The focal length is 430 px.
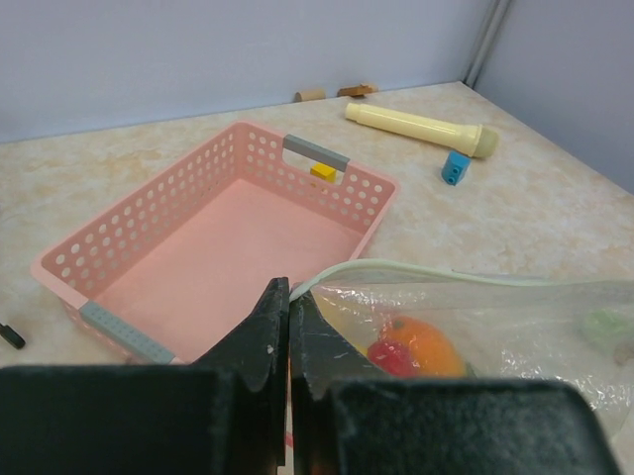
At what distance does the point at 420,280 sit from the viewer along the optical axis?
0.219m

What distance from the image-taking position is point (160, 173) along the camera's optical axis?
40.7 centimetres

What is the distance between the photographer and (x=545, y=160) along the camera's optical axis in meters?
0.708

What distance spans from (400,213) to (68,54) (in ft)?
1.568

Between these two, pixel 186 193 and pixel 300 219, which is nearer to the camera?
pixel 186 193

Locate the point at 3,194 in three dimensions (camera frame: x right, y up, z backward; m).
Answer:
(-0.366, 0.050, -0.471)

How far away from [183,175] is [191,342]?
174 mm

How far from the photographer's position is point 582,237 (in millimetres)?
578

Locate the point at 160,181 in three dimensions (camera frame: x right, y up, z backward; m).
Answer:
(-0.153, 0.055, -0.410)

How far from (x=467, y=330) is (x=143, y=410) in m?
0.216

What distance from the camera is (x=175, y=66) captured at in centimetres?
61.4

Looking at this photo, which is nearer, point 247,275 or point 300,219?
point 247,275

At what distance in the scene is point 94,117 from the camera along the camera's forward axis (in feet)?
1.980

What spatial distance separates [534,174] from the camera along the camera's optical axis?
673 mm

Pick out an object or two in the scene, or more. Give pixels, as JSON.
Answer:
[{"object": "orange mango", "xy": [424, 343]}, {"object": "pale zipper", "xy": [413, 267]}]

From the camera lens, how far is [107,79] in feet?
1.895

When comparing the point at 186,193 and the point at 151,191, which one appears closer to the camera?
the point at 151,191

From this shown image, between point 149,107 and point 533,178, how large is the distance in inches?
23.27
